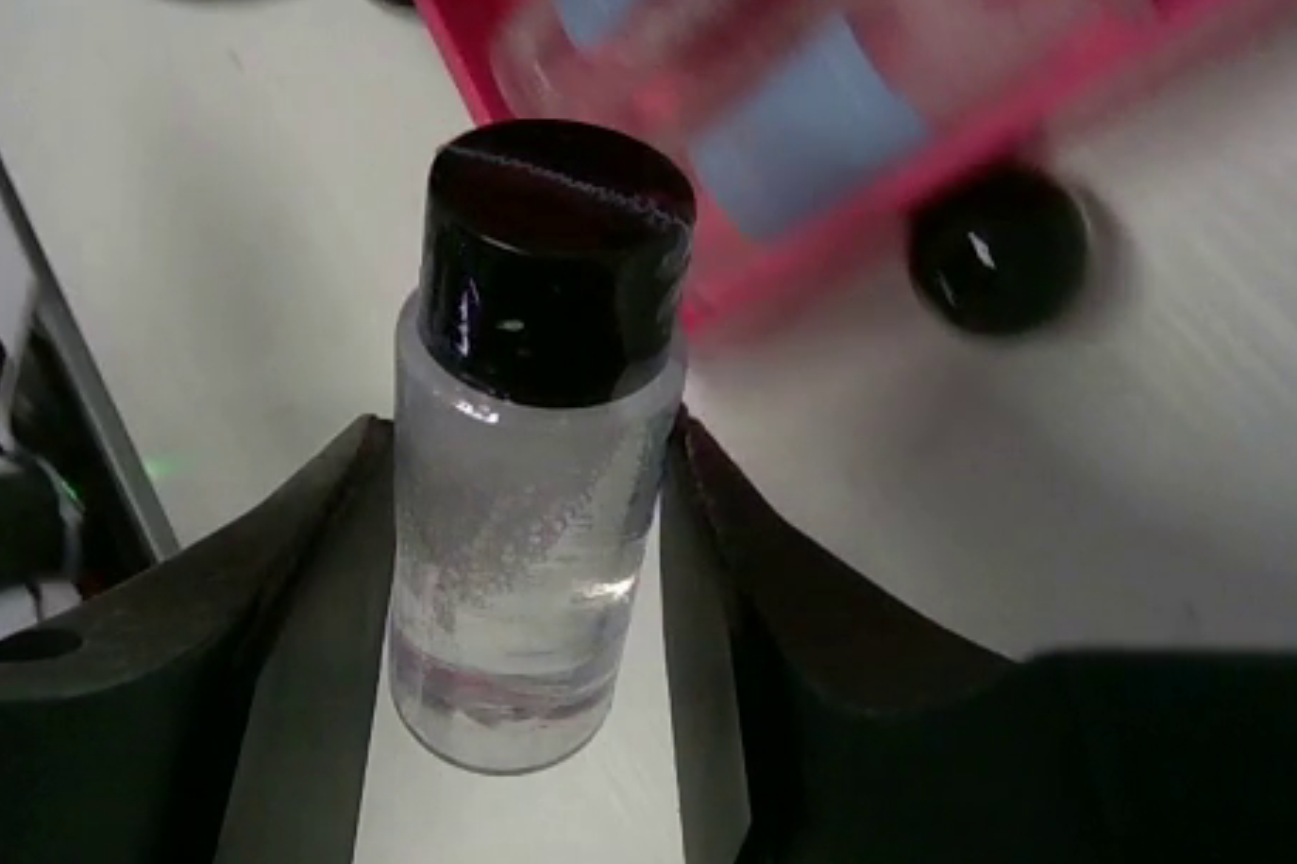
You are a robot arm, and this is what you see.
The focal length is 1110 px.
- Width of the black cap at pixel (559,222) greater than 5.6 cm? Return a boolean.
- false
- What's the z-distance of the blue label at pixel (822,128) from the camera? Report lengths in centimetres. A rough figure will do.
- Looks like 18 cm.
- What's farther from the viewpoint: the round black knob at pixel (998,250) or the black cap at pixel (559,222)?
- The farther one is the round black knob.
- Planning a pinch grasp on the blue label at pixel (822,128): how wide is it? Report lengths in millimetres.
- That'd be about 22 mm.
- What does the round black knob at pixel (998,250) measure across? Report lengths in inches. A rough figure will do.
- About 1 in, judging by the image.
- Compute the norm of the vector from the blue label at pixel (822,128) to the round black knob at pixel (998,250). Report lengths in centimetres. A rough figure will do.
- My estimate is 3 cm.
